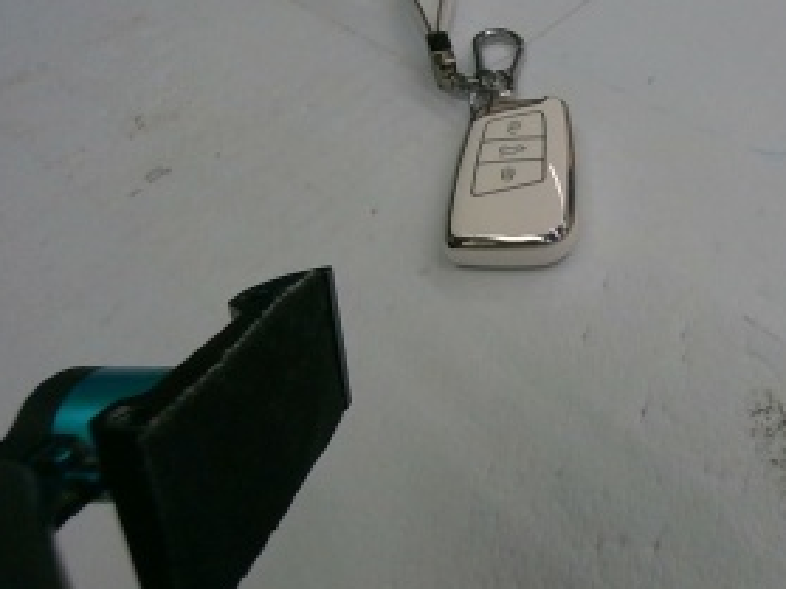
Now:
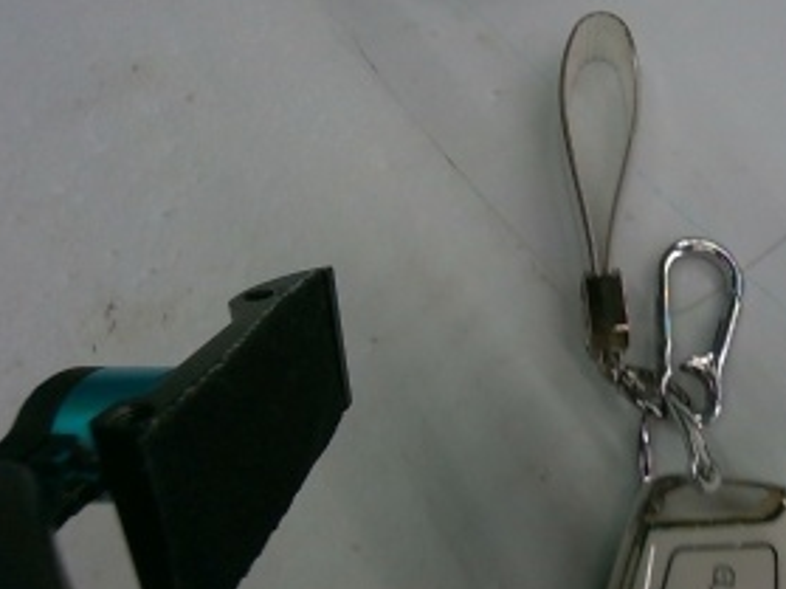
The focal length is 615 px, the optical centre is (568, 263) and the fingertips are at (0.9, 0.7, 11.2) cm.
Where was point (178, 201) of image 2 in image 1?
[175, 68]
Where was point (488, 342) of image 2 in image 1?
[377, 92]
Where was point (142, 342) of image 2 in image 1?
[162, 130]
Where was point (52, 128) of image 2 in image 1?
[85, 50]
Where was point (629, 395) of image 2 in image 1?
[459, 88]
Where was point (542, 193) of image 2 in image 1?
[401, 27]
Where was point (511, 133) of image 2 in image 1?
[380, 8]
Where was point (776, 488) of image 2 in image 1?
[543, 96]
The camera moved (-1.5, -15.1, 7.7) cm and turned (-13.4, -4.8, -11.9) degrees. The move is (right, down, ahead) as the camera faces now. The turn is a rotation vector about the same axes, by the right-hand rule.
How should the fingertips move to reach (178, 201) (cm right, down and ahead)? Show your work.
In image 1: (175, 68)
Lens distortion: small
Corrected for the turn = (175, 68) rotated by (13.4, 4.8, 11.9) degrees = (267, -173)
Parallax in y = -173 − 201 = -374 px
Pixels from centre = -173 − 263 = -436 px
Depth = (focal length × move down − pixels from centre × move ahead) / parallax = (615 × (-15.1) − (-436) × 7.7) / (-374) = (-9286.5 − (-3357.2)) / (-374) = -5929.3 / (-374) = 15.9 cm
Right of the camera = (x − centre x) × depth / focal length = (178 − 568) × 15.9 / 615 = -10.1 cm
Down from the camera = (y − centre y) × depth / focal length = (201 − 263) × 15.9 / 615 = -1.6 cm
Offset = (right, down, depth) − fingertips = (-10.1, -1.6, 15.9) − (0.9, 0.7, 11.2) = (-11.0, -2.3, 4.7) cm
Between the fingers? no
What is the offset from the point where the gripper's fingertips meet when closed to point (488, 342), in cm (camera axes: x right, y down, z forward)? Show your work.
In image 1: (377, 92)
Lens distortion: small
Corrected for the turn = (377, 92) rotated by (13.4, 4.8, 11.9) degrees = (473, -106)
Parallax in y = -106 − 342 = -448 px
Pixels from centre = -106 − 263 = -369 px
Depth = (focal length × move down − pixels from centre × move ahead) / parallax = (615 × (-15.1) − (-369) × 7.7) / (-448) = (-9286.5 − (-2841.3)) / (-448) = -6445.2 / (-448) = 14.4 cm
Right of the camera = (x − centre x) × depth / focal length = (488 − 568) × 14.4 / 615 = -1.9 cm
Down from the camera = (y − centre y) × depth / focal length = (342 − 263) × 14.4 / 615 = 1.8 cm
Offset = (right, down, depth) − fingertips = (-1.9, 1.8, 14.4) − (0.9, 0.7, 11.2) = (-2.8, 1.1, 3.2) cm
Between the fingers? no
